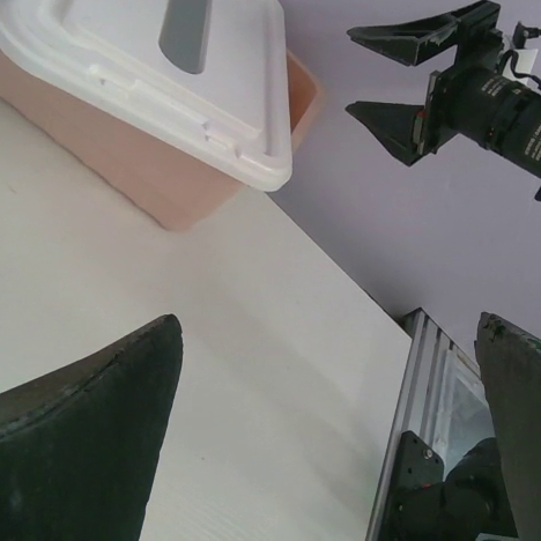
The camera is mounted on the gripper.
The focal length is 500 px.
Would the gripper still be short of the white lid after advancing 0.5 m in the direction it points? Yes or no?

no

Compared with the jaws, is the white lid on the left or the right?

left

